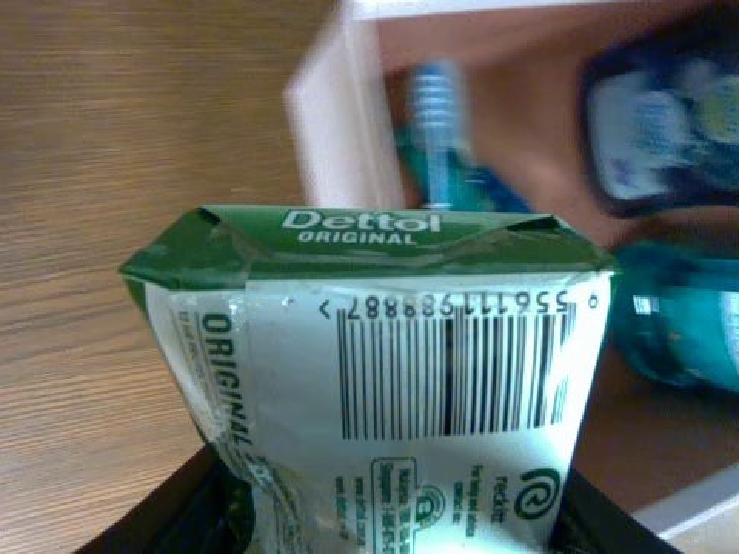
Question: Can you tell if pixel column 698, row 433 is closer to the camera than pixel column 425, row 320?
[A] No
[B] Yes
Answer: A

Question: Estimate the distance from the camera to pixel column 601, row 45.
[A] 48.8 cm
[B] 23.7 cm
[C] 100.4 cm
Answer: B

Question: Say how far pixel column 684, row 345 is from pixel column 339, row 180.
[A] 31.2 cm
[B] 18.0 cm
Answer: B

Question: which one closer to camera, pixel column 573, row 206 or pixel column 522, row 43?
[A] pixel column 522, row 43
[B] pixel column 573, row 206
Answer: A

Question: Pixel column 339, row 180 nearer to the lens than pixel column 684, row 345?
[A] No
[B] Yes
Answer: B

